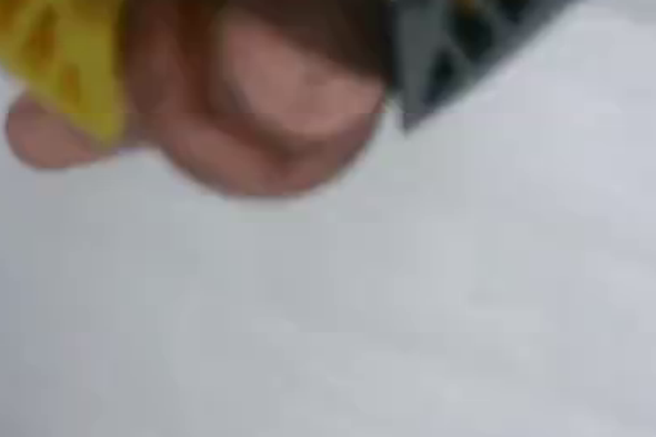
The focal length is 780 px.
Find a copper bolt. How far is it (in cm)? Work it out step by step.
Position in the image: (261, 62)
Edges: (124, 54), (387, 54)
Size in the image = 387 - 124 = 263 px
Physical size ≈ 3.1 cm
Distance = focal length * physical size / size in the image = 780 * 3.1 / 263 = 9.2 cm
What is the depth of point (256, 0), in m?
0.087
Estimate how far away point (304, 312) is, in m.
0.241
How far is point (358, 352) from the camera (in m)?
0.243
